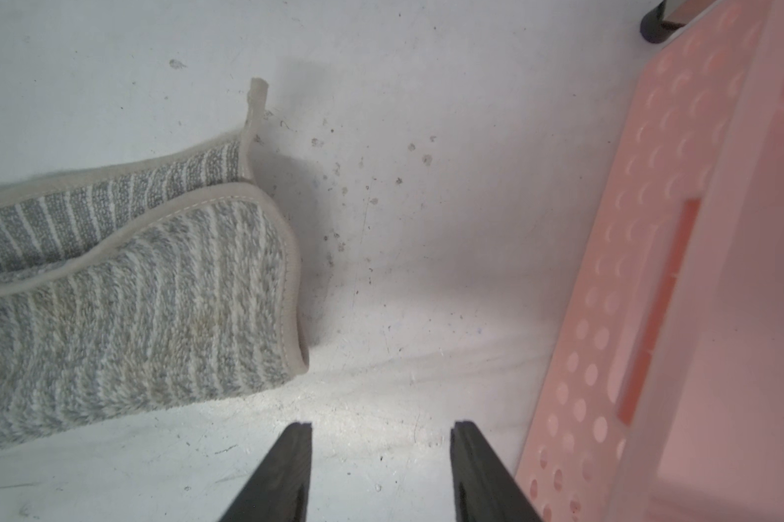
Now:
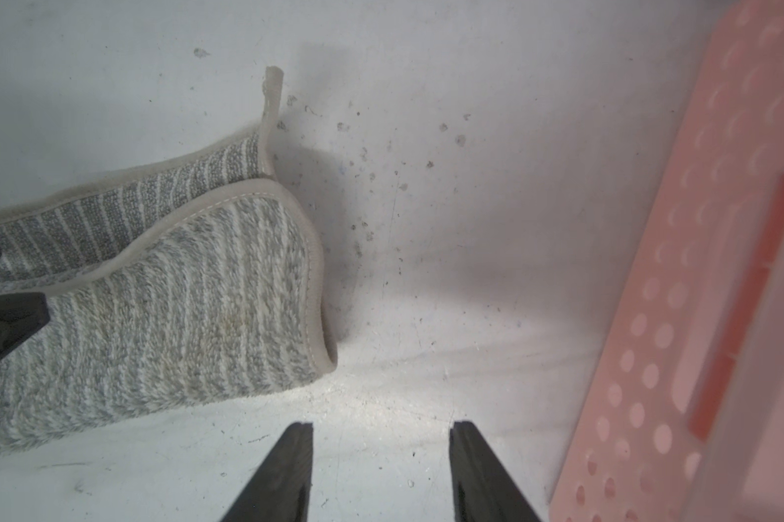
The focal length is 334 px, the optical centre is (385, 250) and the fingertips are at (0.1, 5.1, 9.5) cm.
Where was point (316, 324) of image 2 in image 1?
[291, 324]
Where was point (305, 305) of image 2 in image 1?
[280, 306]
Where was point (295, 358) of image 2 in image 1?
[269, 358]
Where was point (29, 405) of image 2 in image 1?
out of view
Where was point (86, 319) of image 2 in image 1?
[44, 320]
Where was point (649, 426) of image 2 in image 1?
[589, 419]
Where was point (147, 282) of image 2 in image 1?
[114, 282]
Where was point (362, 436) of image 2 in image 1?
[331, 443]
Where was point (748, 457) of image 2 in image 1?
[662, 437]
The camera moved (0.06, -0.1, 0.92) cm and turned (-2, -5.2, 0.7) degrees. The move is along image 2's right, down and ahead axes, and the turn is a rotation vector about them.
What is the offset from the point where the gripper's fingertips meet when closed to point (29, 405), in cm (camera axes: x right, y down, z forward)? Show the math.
Same point in image 1: out of view, so can't triangulate
Estimated depth ~ 18.8 cm
Right of the camera ~ -20.1 cm
Down from the camera ~ 8.2 cm
Offset = (right, down, depth) - fingertips = (-20.1, 8.2, 18.8) - (0.1, 5.1, 9.5) = (-20.2, 3.1, 9.3) cm
If I closed now, would that point be between the fingertips? no
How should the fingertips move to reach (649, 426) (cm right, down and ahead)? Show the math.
Same point in image 1: (589, 419)
Lens distortion: small
Corrected for the turn = (589, 419) rotated by (2, 5.2, -0.7) degrees = (631, 412)
Parallax in x = 631 - 649 = -18 px
Pixels from centre = 631 - 385 = 246 px
Depth = (focal length * move right - pixels from centre * move ahead) / parallax = (334 * 0.06 - 246 * 0.92) / (-18) = (20.04 - 226.32) / (-18) = -206.28 / (-18) = 11.5 cm
Right of the camera ~ 9.2 cm
Down from the camera ~ 5.6 cm
Offset = (right, down, depth) - fingertips = (9.2, 5.6, 11.5) - (0.1, 5.1, 9.5) = (9.1, 0.5, 2.0) cm
If I closed now, would that point be between the fingertips? no
